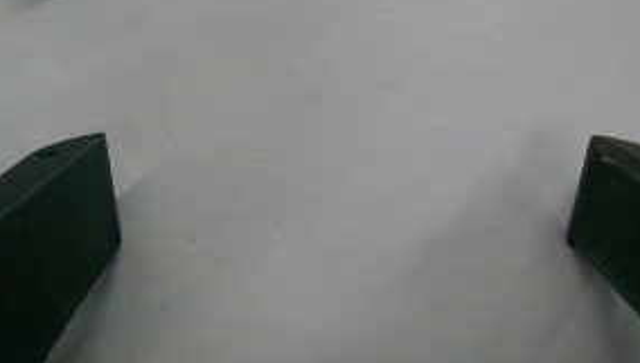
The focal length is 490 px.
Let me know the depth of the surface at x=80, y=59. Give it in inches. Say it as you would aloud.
four inches
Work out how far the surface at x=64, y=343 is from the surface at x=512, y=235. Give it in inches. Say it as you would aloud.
three inches
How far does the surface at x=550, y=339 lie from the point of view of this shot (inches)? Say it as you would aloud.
four inches
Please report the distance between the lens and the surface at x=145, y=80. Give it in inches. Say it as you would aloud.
four inches
